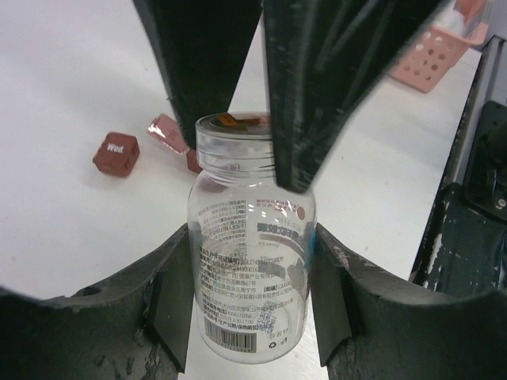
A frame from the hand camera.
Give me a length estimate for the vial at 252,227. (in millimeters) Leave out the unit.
94

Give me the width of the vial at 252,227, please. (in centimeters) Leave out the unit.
4.5

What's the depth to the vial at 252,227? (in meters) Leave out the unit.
0.098

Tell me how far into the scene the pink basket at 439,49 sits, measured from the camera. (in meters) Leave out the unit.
0.371

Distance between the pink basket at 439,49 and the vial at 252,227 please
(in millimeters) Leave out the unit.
396

